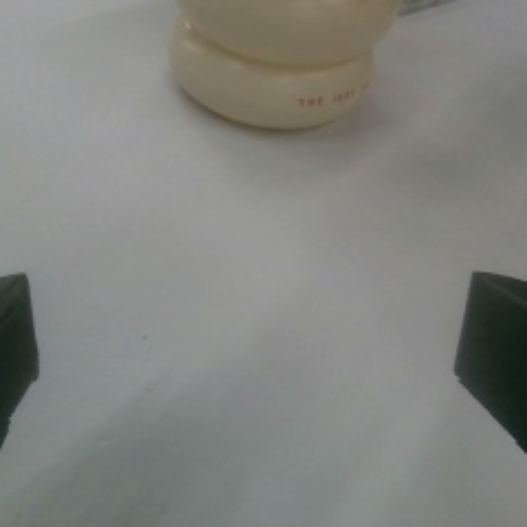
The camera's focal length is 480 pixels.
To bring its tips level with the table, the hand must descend 4 cm.
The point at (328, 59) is 4 cm above the table.
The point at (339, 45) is 5 cm above the table.
